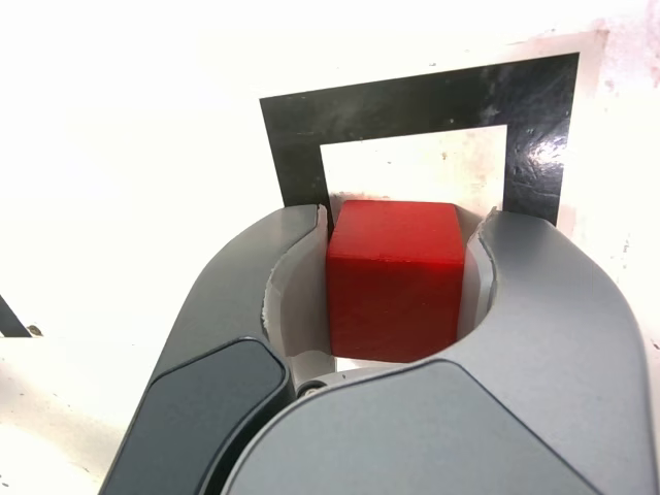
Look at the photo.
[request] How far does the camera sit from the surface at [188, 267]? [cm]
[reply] 18.1 cm
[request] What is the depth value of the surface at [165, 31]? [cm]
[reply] 13.0 cm
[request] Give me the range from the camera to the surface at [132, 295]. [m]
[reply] 0.197 m
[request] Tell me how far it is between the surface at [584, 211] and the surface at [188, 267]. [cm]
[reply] 15.8 cm
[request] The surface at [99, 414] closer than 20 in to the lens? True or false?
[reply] True
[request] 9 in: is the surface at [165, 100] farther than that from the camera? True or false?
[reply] False
